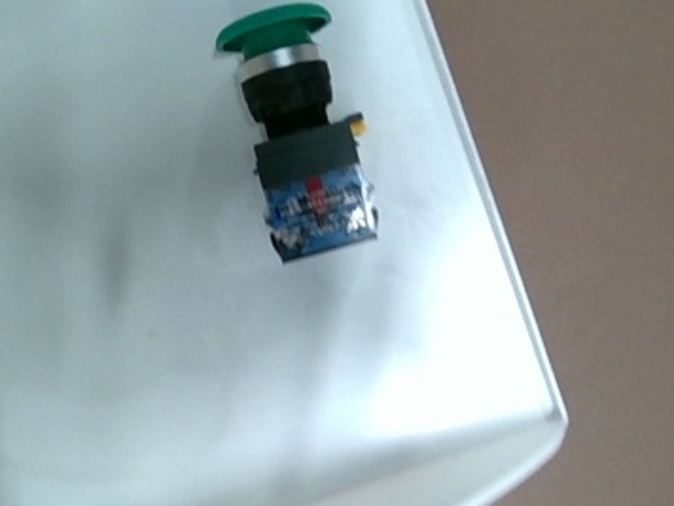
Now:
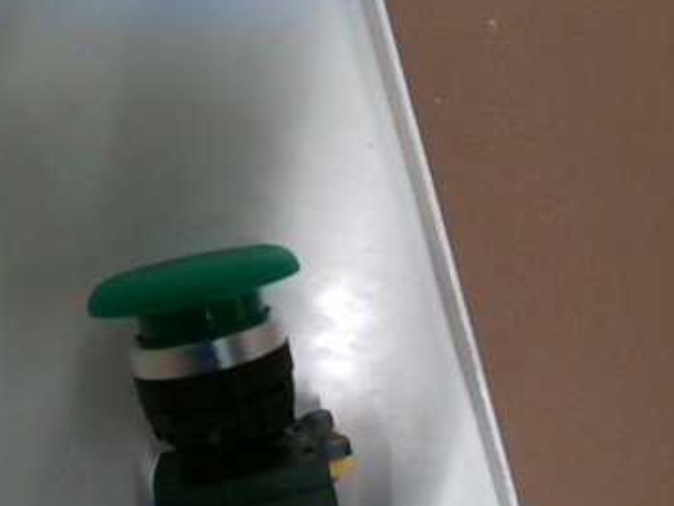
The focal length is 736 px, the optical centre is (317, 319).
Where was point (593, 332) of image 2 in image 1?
[572, 106]
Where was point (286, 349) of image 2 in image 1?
[325, 64]
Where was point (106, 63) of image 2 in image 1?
out of view
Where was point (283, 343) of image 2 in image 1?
[322, 60]
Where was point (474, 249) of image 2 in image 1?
[476, 49]
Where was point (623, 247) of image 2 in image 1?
[592, 39]
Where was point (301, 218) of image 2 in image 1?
[339, 8]
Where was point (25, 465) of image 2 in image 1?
[181, 173]
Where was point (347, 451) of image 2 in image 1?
[362, 119]
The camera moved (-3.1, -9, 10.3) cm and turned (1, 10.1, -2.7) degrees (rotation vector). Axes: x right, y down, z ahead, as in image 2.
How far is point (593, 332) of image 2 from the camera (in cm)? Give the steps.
Match in image 1: (572, 106)
Lens distortion: small
Without the rotation = (572, 106) rotated by (-1, -10.1, 2.7) degrees = (442, 138)
Shift in y = 138 - 332 = -194 px
Pixels from centre = 138 - 319 = -181 px
Depth = (focal length · move down - pixels from centre · move ahead) / shift = (736 · (-9) - (-181) · 10.3) / (-194) = (-6624 - (-1864.3)) / (-194) = -4759.7 / (-194) = 24.5 cm
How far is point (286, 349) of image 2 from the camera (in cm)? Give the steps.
Match in image 1: (325, 64)
Lens distortion: small
Without the rotation = (325, 64) rotated by (-1, -10.1, 2.7) degrees = (206, 73)
Shift in y = 73 - 349 = -276 px
Pixels from centre = 73 - 319 = -246 px
Depth = (focal length · move down - pixels from centre · move ahead) / shift = (736 · (-9) - (-246) · 10.3) / (-276) = (-6624 - (-2533.8)) / (-276) = -4090.2 / (-276) = 14.8 cm
